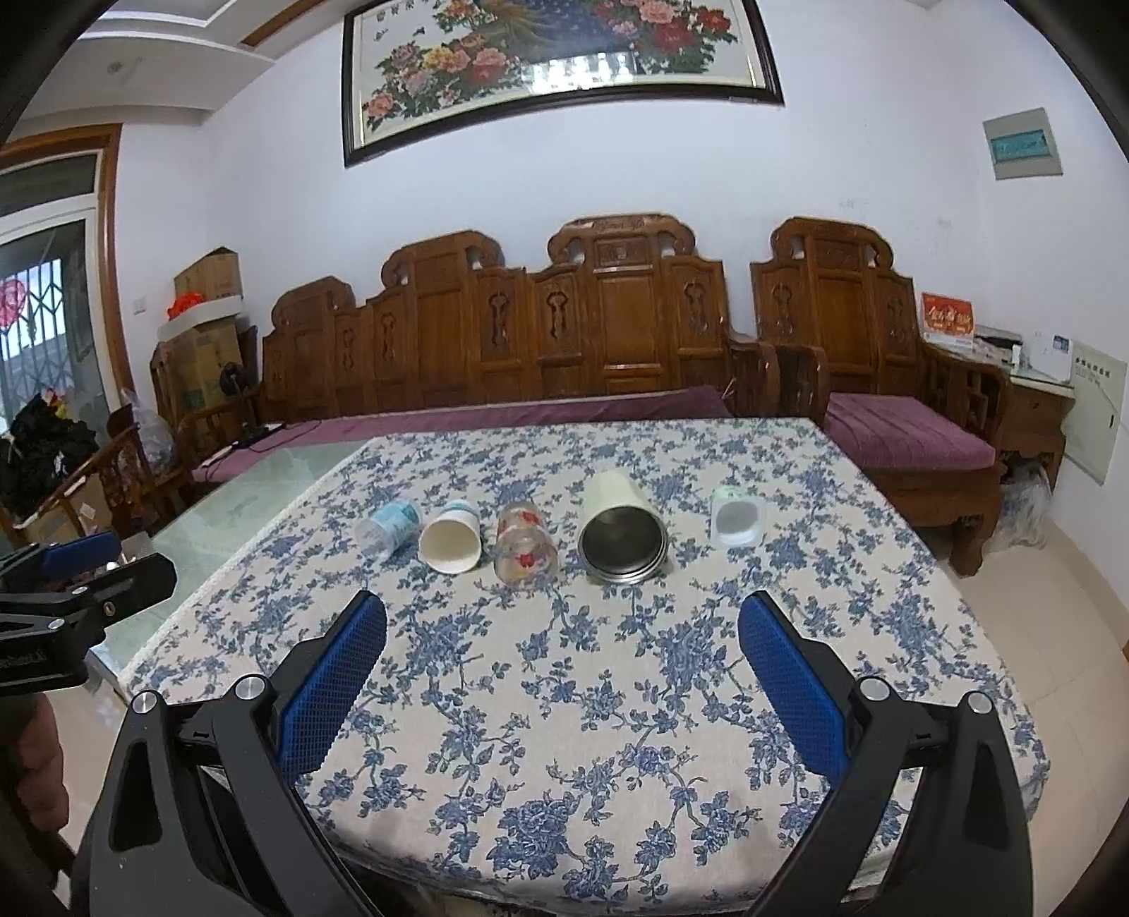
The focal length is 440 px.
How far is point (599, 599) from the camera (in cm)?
42.2
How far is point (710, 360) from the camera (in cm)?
140.0
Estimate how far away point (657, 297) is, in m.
1.40
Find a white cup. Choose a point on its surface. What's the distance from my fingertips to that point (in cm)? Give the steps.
Where the fingertips would meet: pixel (566, 595), depth ~ 12.9 cm
White cup: pixel (452, 542), depth ~ 47.9 cm
Ahead = object depth - fingertip depth = 47.9 - 12.9 = 35.0 cm
Right of the fingertips ~ -12.6 cm
Down from the fingertips ~ 3.9 cm
Distance = sqrt(ahead**2 + right**2 + down**2) = sqrt(35.0**2 + (-12.6)**2 + 3.9**2) = 37.4 cm
